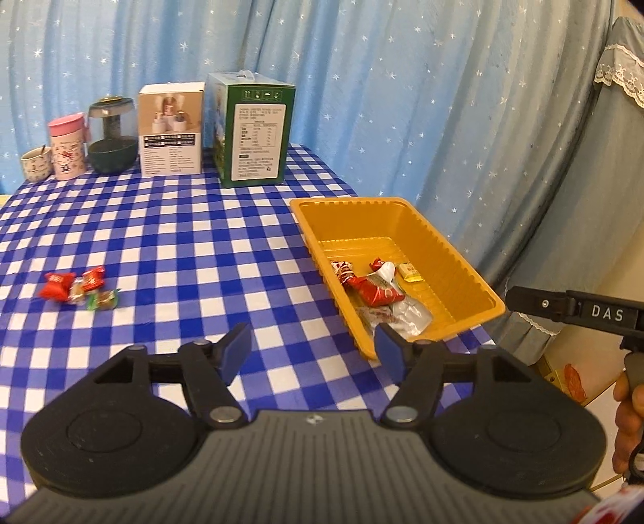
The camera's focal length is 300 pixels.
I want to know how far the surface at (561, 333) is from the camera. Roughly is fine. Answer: About 97 cm
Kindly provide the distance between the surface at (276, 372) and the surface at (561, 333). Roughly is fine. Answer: About 135 cm
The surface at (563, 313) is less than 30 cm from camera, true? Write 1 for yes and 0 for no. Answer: 1
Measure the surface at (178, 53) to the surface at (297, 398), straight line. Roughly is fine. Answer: About 90 cm
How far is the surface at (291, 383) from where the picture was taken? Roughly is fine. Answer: About 28 cm
